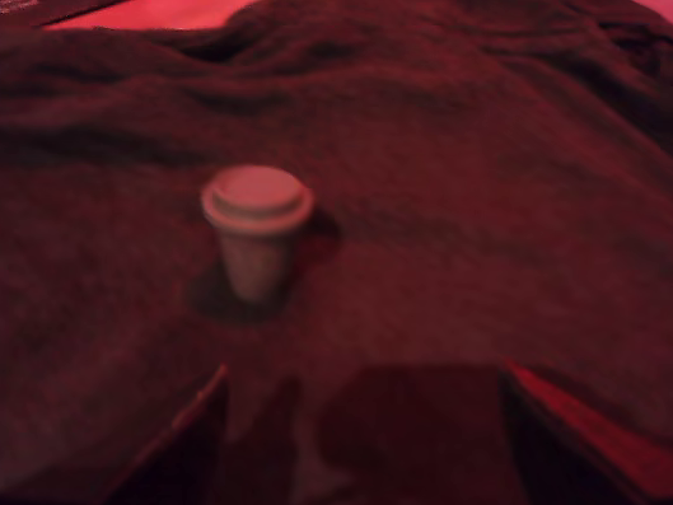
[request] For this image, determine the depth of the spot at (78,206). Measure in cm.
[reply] Around 24.1 cm.
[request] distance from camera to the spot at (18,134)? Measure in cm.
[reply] Around 25.8 cm.
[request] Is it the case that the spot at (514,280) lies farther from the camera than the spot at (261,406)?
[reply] Yes.
